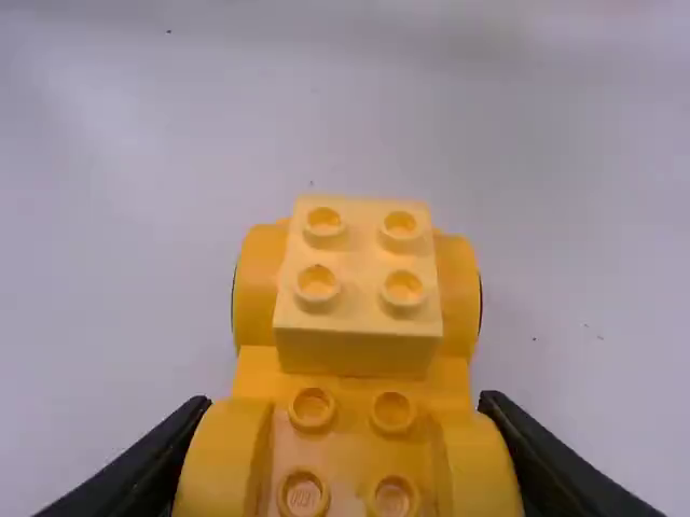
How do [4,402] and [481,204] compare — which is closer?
[4,402]

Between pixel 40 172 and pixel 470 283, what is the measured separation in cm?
15.6

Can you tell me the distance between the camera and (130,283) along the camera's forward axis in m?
0.127

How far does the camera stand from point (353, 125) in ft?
0.609

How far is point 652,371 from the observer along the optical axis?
122 mm

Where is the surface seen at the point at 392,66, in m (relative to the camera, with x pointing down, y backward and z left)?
(-0.104, -0.221, -0.024)

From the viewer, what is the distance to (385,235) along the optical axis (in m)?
0.093

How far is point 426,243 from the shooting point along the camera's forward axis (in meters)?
0.096

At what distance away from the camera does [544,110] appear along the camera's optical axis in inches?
8.10

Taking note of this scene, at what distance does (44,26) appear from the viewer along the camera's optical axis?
0.221m

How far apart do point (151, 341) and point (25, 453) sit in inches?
1.41

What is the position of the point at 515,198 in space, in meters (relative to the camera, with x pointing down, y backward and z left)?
(-0.025, -0.164, -0.066)

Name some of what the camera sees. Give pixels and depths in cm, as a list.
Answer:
- pale yellow block (356, 291): 8.7 cm

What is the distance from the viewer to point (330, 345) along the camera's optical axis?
0.085m

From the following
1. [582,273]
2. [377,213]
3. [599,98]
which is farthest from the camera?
[599,98]

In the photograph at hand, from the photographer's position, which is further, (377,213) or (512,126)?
(512,126)

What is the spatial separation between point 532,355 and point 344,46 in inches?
7.48

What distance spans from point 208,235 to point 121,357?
0.154ft
